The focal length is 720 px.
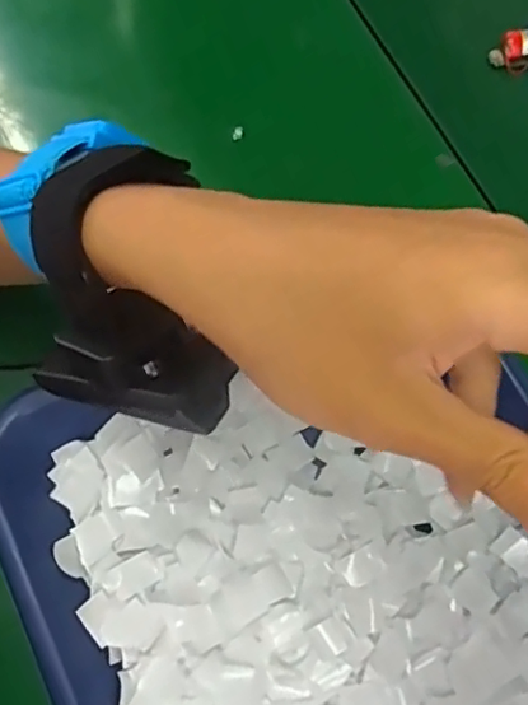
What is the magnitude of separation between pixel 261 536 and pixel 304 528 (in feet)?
0.068

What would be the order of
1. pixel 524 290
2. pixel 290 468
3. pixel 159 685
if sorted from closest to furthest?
pixel 524 290 → pixel 159 685 → pixel 290 468

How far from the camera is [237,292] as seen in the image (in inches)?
7.27

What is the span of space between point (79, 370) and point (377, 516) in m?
0.165

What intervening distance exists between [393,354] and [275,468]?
0.185 m

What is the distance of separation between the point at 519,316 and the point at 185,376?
0.385 ft

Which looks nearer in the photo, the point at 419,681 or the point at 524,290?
the point at 524,290

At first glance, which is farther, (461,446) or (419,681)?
(419,681)

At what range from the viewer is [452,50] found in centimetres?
45.5

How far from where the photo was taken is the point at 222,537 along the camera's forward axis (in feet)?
1.121

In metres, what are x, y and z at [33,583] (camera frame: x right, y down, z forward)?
(-0.102, 0.102, 0.322)

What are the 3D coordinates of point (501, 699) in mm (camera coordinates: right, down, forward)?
(102, 148, 315)

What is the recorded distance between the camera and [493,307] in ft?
0.543

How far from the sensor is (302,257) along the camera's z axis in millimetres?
177

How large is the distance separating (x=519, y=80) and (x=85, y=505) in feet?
1.165

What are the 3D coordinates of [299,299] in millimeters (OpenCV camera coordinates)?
(9, -13, 179)

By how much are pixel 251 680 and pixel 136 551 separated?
0.076 metres

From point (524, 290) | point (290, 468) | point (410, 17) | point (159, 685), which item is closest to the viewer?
point (524, 290)

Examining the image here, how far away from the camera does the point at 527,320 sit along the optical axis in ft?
0.542

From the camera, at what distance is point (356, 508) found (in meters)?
0.345

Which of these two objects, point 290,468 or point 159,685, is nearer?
point 159,685

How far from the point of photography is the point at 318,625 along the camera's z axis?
1.063 feet

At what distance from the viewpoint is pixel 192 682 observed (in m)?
0.319
